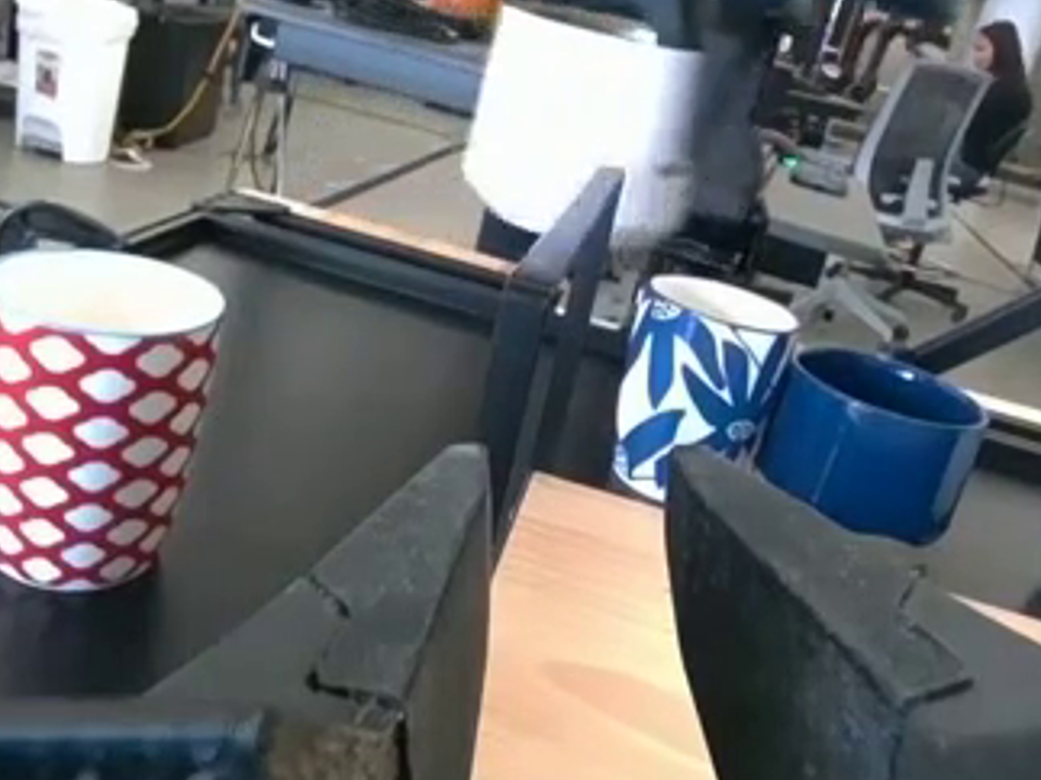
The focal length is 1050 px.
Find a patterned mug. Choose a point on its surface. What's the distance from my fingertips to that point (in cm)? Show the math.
Where the fingertips would meet: at (582, 488), depth ≈ 11.0 cm
Patterned mug: at (717, 333), depth ≈ 52.7 cm
Ahead = object depth - fingertip depth = 52.7 - 11.0 = 41.7 cm
Right of the fingertips ≈ 10.7 cm
Down from the fingertips ≈ -0.5 cm
Straight-line distance = √(ahead² + right² + down²) = √(41.7² + 10.7² + (-0.5)²) = 43.1 cm
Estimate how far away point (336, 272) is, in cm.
81.4
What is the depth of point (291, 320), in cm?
70.7
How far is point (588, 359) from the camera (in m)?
0.75
